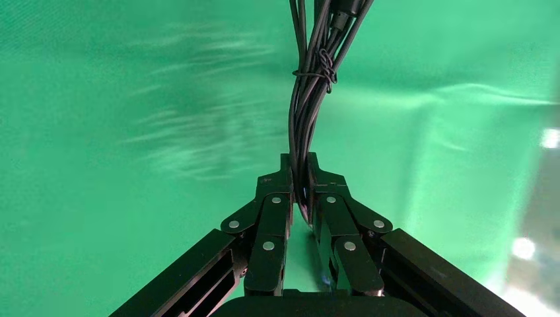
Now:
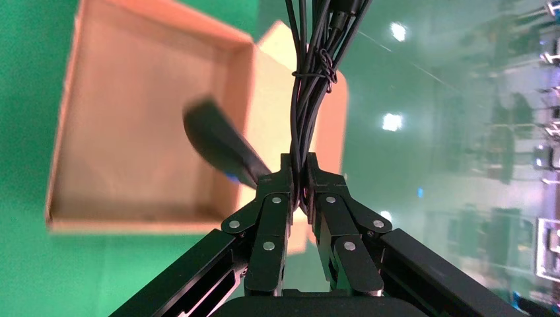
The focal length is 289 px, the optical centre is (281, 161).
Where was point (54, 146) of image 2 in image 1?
out of view
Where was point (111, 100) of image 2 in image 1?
out of view
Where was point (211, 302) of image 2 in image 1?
on the gripper
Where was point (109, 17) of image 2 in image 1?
out of view
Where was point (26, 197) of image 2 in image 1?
out of view
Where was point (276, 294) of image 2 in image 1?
on the gripper
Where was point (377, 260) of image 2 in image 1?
on the gripper
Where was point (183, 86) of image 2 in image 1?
out of view
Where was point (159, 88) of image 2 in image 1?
out of view
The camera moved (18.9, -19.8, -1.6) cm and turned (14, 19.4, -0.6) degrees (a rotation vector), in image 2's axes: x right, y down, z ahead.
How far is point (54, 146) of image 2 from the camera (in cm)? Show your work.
Match in image 1: out of view, so can't triangulate
Estimated depth: about 25.2 cm
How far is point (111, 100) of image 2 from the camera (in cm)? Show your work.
Match in image 1: out of view, so can't triangulate
Estimated depth: about 27.6 cm
